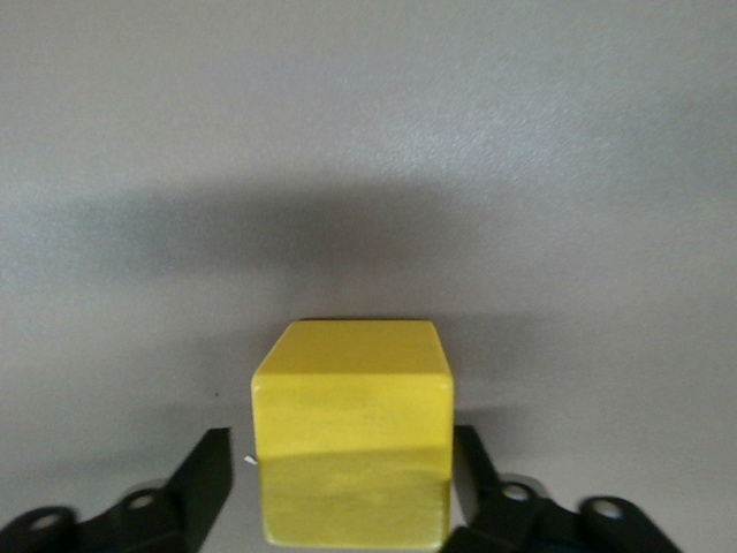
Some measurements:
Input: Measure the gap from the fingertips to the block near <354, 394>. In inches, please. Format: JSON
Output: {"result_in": 2.3}
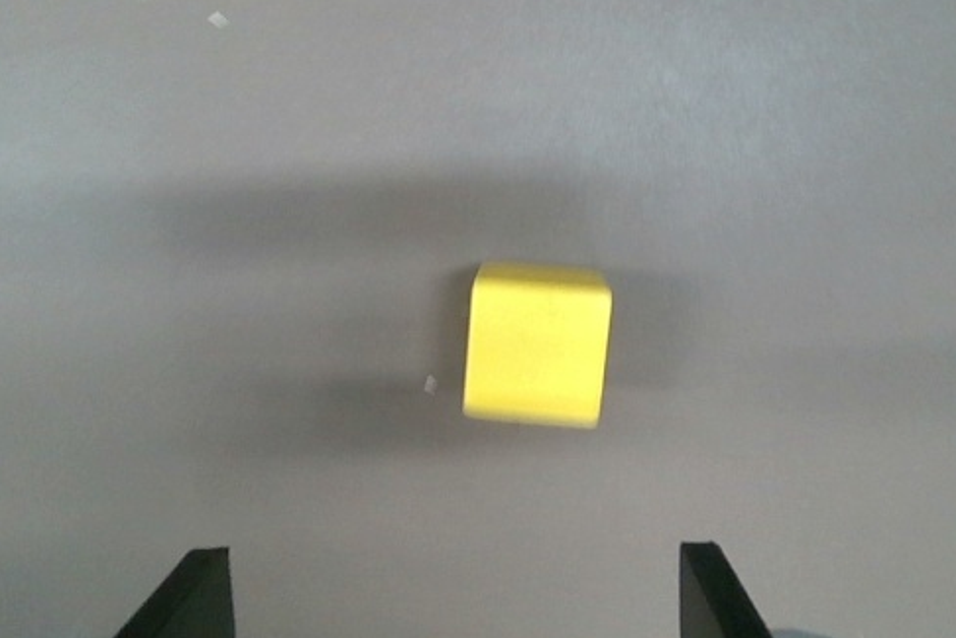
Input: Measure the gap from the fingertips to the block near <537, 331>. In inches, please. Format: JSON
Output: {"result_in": 4.9}
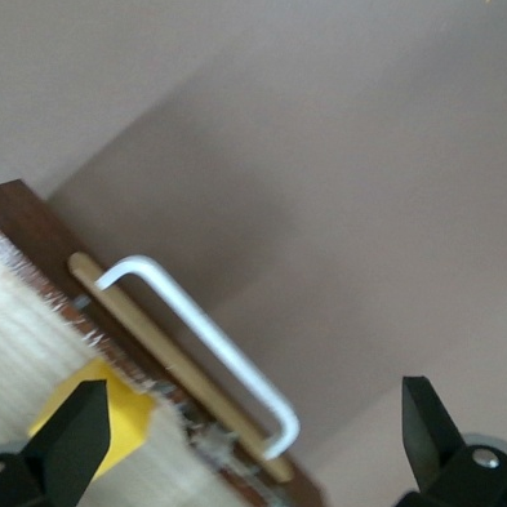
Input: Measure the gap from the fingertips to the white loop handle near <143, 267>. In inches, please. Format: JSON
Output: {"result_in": 6.1}
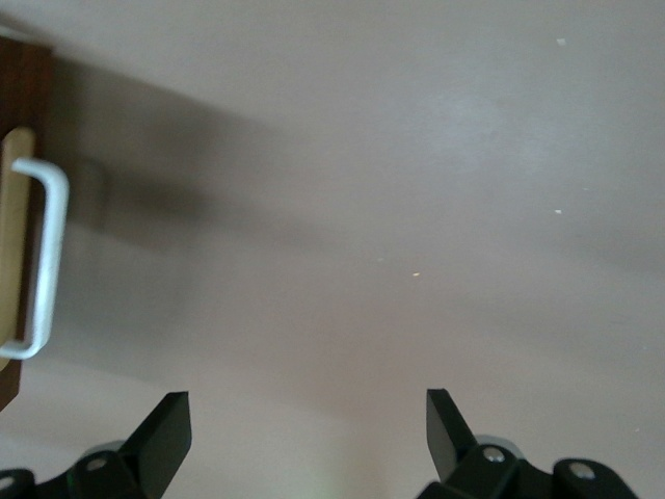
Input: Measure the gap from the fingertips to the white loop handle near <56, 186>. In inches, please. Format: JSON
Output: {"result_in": 10.0}
